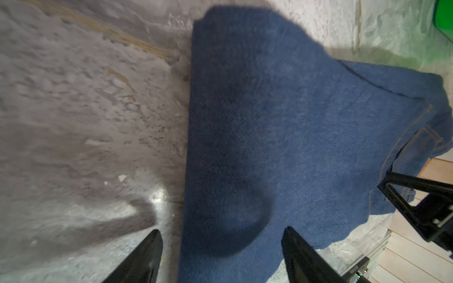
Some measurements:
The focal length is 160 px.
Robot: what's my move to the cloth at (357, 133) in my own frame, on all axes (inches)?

right by 5.0in, up by 1.3in, forward by 2.9in

